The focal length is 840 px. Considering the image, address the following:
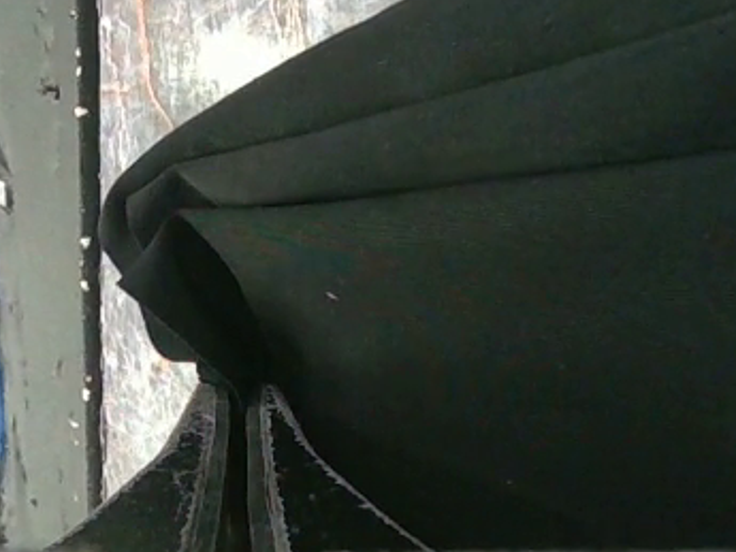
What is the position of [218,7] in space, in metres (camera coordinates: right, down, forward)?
(-0.026, -0.047, 0.145)

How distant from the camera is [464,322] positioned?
4.39 inches

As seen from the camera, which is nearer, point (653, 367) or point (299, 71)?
point (653, 367)

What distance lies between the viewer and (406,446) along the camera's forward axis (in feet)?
0.412

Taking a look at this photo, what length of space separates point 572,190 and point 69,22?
0.133 metres

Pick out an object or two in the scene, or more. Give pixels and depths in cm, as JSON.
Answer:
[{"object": "underwear", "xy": [534, 205], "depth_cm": 9.9}]

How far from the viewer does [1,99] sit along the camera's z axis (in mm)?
212

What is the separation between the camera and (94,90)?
7.16 inches

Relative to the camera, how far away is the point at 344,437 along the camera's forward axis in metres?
0.134

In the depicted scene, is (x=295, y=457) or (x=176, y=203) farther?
(x=176, y=203)

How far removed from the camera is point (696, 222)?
8.9cm

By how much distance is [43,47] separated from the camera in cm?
19.2

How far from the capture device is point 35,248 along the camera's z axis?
0.220 metres

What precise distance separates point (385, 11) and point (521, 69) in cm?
2.3

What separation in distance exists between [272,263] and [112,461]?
11.3cm

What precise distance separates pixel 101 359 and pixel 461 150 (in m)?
0.135

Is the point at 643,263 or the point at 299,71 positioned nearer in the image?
the point at 643,263

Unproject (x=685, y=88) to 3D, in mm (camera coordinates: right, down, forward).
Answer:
(31, -18, 87)
